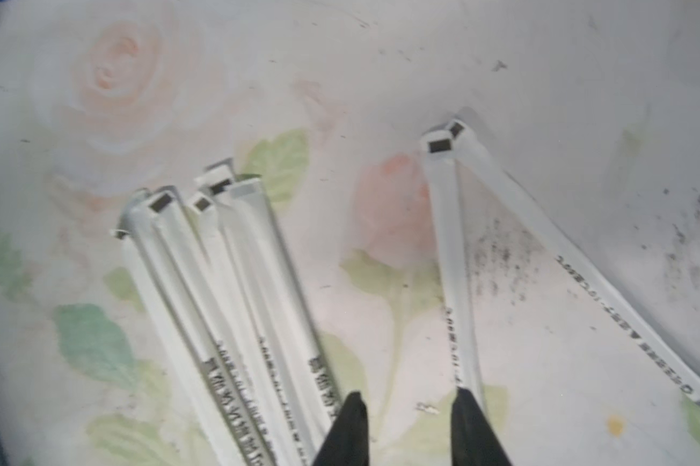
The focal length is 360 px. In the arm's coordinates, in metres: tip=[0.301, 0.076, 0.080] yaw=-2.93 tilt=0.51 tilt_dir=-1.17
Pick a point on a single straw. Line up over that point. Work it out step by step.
Single straw: at (454, 283)
Going straight down, the gripper lands at: (416, 324)
Offset right in the image ≈ 0.017 m
Offset up in the image ≈ 0.019 m
Image right, in the arm's axes = (cos(yaw), sin(yaw)) = (cos(-2.93), sin(-2.93)) = (-0.978, -0.210)
Image up, in the arm's axes = (-sin(yaw), cos(yaw)) = (0.210, -0.978)
Move = offset right × image right + offset up × image up = 0.017 × (-0.978, -0.210) + 0.019 × (0.210, -0.978) = (-0.013, -0.022) m
Goal = tip + move = (0.301, 0.076) + (-0.013, -0.022) = (0.288, 0.054) m
Distance to move = √((-0.013)² + (-0.022)²) = 0.026 m
Lined up before the move (within 0.02 m)? 0.026 ≥ 0.02, so no
